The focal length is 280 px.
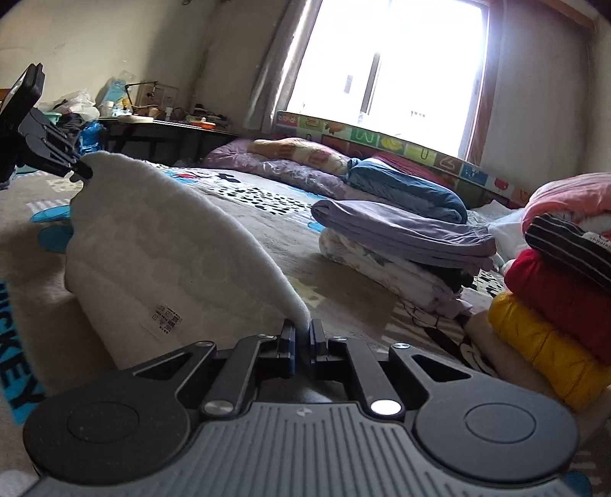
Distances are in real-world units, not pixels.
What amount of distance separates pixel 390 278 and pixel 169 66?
2288 mm

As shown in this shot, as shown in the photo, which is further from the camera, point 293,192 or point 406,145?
point 406,145

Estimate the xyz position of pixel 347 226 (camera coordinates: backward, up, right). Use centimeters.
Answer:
(-41.5, 4.6, 6.6)

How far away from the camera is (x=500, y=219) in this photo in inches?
40.25

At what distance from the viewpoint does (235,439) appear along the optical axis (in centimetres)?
4.6

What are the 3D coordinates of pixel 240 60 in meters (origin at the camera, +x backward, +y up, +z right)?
(-1.729, 1.485, -0.467)

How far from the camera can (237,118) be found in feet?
6.035

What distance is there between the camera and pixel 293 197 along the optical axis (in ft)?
3.185

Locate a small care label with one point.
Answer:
(165, 318)

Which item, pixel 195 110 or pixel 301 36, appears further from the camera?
pixel 195 110

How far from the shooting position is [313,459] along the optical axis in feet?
0.139

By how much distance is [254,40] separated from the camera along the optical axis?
1643mm

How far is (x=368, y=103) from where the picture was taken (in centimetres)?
156.3

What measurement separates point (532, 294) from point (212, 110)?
2.276 metres

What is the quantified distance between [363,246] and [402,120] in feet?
4.874

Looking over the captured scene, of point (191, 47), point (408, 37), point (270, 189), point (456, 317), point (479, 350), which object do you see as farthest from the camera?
point (191, 47)

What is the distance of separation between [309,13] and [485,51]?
1.186m

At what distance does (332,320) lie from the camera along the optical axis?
0.292 meters
